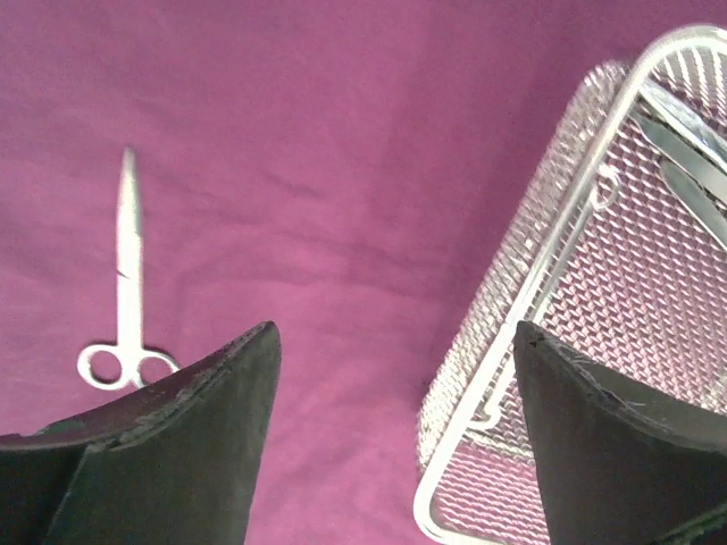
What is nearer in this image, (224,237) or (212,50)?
(212,50)

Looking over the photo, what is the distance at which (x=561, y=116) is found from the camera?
0.768ft

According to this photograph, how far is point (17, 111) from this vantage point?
239 millimetres

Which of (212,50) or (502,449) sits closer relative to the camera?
(212,50)

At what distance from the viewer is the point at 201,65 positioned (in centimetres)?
23.0

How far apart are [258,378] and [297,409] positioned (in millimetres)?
174

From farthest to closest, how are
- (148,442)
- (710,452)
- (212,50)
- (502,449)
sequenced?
1. (502,449)
2. (212,50)
3. (148,442)
4. (710,452)

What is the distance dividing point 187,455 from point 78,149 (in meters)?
0.210

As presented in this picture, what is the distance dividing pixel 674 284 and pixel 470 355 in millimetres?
130

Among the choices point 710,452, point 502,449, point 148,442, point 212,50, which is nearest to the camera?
point 710,452

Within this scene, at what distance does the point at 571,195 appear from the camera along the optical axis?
0.178 m

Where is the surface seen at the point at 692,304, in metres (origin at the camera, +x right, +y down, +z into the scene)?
(0.189, 0.019, 0.264)

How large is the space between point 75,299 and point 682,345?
34.2cm

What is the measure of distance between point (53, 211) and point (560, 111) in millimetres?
256

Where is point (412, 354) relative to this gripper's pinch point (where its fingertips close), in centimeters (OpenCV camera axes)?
(1.9, 2.9, 13.0)

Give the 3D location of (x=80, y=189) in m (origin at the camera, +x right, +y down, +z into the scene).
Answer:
(-0.139, -0.041, 0.250)

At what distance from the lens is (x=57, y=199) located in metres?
0.252

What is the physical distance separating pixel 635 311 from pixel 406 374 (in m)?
0.136

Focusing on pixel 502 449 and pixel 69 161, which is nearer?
pixel 69 161

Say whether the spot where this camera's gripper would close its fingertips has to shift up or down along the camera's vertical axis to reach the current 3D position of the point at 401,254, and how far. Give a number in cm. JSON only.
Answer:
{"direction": "up", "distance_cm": 2.8}

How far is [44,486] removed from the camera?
0.178 ft

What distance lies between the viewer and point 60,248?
26.0 cm

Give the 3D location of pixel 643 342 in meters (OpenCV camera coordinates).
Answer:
(0.164, 0.041, 0.273)

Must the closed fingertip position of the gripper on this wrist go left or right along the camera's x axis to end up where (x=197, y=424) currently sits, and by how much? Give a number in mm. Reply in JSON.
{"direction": "left", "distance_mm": 40}

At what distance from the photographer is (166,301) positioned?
27.0 cm

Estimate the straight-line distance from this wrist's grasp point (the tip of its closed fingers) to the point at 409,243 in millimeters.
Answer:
114

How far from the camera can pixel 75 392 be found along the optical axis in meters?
0.289
